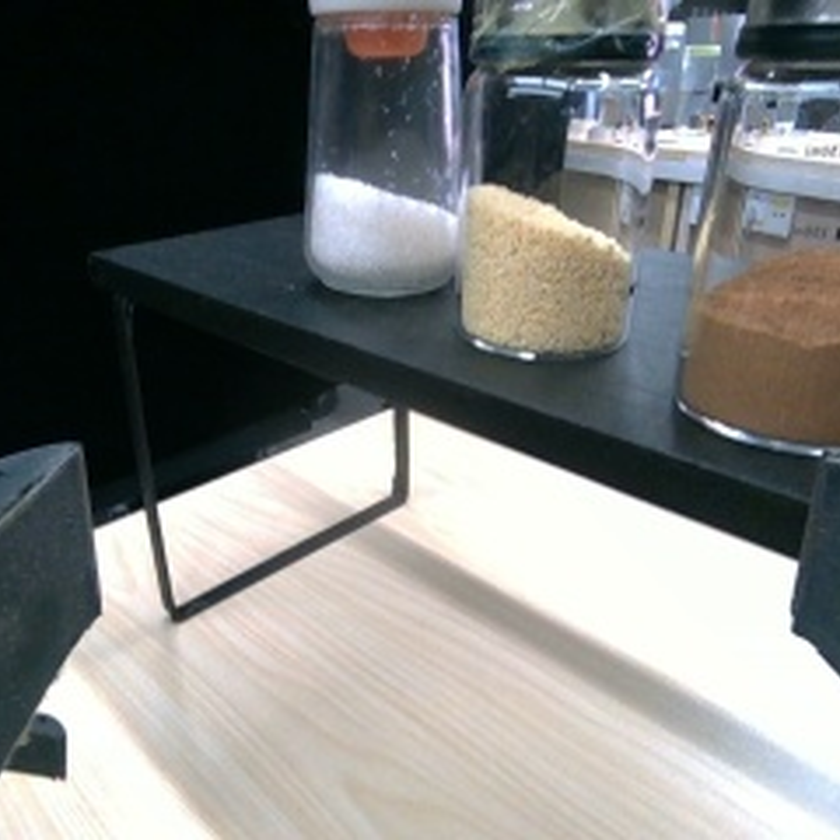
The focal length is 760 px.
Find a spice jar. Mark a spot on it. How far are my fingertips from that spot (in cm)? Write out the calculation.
Where the fingertips would meet: at (430, 465), depth ≈ 11.2 cm
Spice jar: at (558, 96), depth ≈ 21.0 cm
Ahead = object depth − fingertip depth = 21.0 − 11.2 = 9.8 cm
Right of the fingertips ≈ 4.3 cm
Down from the fingertips ≈ -9.6 cm
Straight-line distance = √(ahead² + right² + down²) = √(9.8² + 4.3² + (-9.6)²) = 14.4 cm
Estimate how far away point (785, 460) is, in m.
0.181
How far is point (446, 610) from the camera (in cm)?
46.5
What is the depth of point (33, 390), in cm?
92.5
